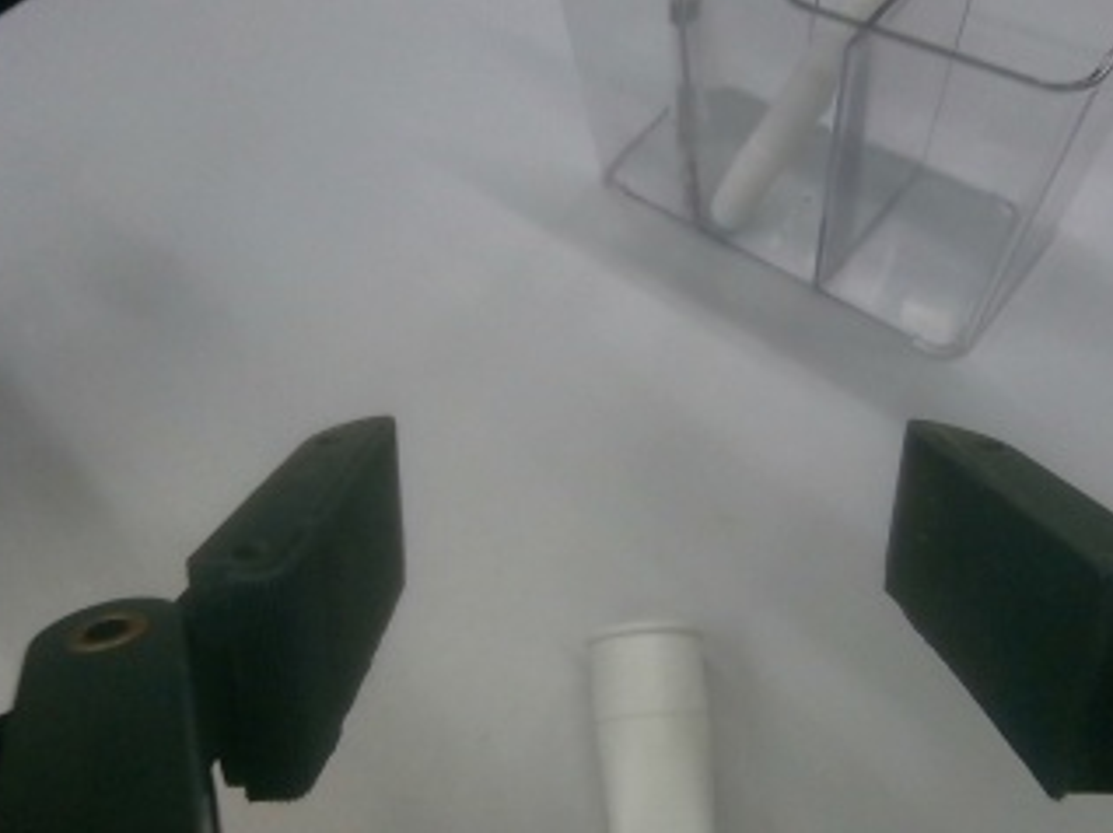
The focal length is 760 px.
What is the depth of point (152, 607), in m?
0.066
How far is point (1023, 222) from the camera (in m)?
0.154
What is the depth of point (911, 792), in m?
0.158
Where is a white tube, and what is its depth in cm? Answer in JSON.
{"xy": [645, 652], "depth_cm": 15.6}
